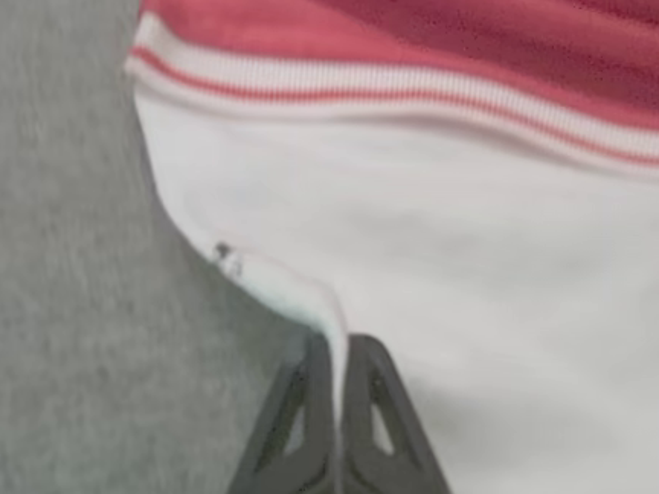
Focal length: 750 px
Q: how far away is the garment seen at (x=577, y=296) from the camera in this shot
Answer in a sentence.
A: Relative to the camera, the garment seen at (x=577, y=296) sits at a depth of 13.1 centimetres.
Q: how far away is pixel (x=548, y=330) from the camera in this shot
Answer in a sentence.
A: Relative to the camera, pixel (x=548, y=330) sits at a depth of 12.7 centimetres.
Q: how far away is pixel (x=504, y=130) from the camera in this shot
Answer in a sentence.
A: Relative to the camera, pixel (x=504, y=130) sits at a depth of 15.2 centimetres.
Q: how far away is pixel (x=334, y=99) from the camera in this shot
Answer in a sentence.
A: Relative to the camera, pixel (x=334, y=99) sits at a depth of 15.4 centimetres.
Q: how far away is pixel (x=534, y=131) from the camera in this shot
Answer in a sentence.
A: Relative to the camera, pixel (x=534, y=131) sits at a depth of 15.2 centimetres.
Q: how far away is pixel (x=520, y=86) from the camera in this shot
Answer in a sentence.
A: Relative to the camera, pixel (x=520, y=86) sits at a depth of 16.1 centimetres.
